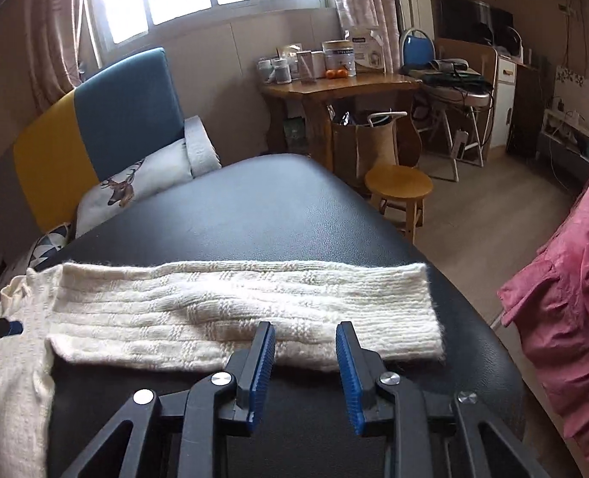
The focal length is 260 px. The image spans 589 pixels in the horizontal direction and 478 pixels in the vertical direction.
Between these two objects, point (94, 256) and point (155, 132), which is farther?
point (155, 132)

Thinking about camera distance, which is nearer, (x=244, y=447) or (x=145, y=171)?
(x=244, y=447)

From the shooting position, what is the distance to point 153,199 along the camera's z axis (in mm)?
421

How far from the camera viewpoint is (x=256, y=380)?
0.078 meters

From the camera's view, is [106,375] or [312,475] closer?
[312,475]

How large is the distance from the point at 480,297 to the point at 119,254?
976 millimetres

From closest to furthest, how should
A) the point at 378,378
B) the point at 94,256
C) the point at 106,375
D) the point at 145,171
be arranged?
the point at 378,378
the point at 106,375
the point at 94,256
the point at 145,171

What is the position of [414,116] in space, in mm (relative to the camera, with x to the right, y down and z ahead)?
(620, -656, 1168)

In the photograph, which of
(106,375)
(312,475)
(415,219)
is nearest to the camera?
(312,475)

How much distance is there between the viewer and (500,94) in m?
1.053

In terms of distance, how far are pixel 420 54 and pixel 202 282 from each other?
162.8 cm

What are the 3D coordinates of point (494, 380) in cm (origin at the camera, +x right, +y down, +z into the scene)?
(14.8, 10.1, 12.9)

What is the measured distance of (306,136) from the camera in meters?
1.192

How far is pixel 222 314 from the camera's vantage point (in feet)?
0.630

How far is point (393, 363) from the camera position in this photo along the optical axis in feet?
0.523

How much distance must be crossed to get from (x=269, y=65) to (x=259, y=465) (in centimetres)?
124.2

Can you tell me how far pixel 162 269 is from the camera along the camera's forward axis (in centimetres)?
25.9

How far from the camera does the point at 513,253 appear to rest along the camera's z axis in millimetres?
801

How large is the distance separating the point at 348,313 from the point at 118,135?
0.987m

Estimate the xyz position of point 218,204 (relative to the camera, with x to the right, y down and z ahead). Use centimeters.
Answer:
(-10.6, -5.0, 35.5)

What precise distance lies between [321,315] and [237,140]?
4.004 ft

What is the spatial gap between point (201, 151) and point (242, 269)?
0.442 meters

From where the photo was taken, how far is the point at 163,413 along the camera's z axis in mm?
60
